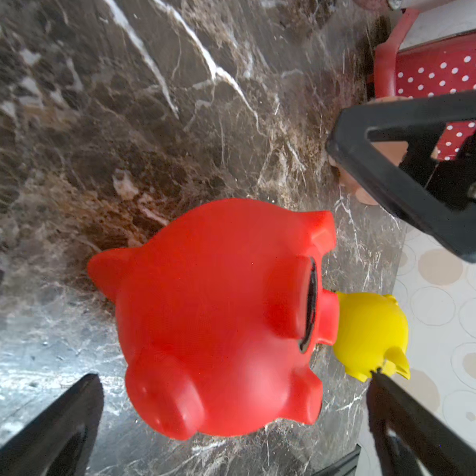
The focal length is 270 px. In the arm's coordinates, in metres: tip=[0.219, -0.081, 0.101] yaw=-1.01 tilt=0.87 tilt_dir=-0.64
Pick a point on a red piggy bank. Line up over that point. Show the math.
Red piggy bank: at (218, 321)
Spot straight below the gripper: (233, 388)
Offset right in the image ≈ -0.001 m
Offset up in the image ≈ 0.022 m
Image right, in the arm's axes = (cos(yaw), sin(yaw)) = (cos(-1.01), sin(-1.01)) = (0.532, -0.847)
Image up, in the arm's axes = (-sin(yaw), cos(yaw)) = (0.847, 0.532)
Move = offset right × image right + offset up × image up = -0.001 × (0.532, -0.847) + 0.022 × (0.847, 0.532) = (0.018, 0.013) m
New position = tip + move = (0.219, -0.081) + (0.018, 0.013) = (0.237, -0.068) m
Distance to move = √(0.018² + 0.013²) = 0.022 m
Lined up before the move (within 0.02 m)? 0.022 ≥ 0.02, so no
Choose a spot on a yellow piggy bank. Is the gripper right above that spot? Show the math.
Yellow piggy bank: at (371, 329)
Spot straight below the gripper: (233, 388)
Offset right in the image ≈ 0.321 m
Offset up in the image ≈ -0.121 m (measured in the arm's xy plane; from this camera angle, the point appears above the landing spot)
Image right, in the arm's axes = (cos(yaw), sin(yaw)) = (cos(-1.01), sin(-1.01)) = (0.532, -0.847)
Image up, in the arm's axes = (-sin(yaw), cos(yaw)) = (0.847, 0.532)
Move = offset right × image right + offset up × image up = 0.321 × (0.532, -0.847) + (-0.121) × (0.847, 0.532) = (0.068, -0.336) m
New position = tip + move = (0.219, -0.081) + (0.068, -0.336) = (0.287, -0.417) m
Distance to move = √(0.068² + (-0.336)²) = 0.343 m
Lined up (within 0.02 m)? 0.343 ≥ 0.02, so no
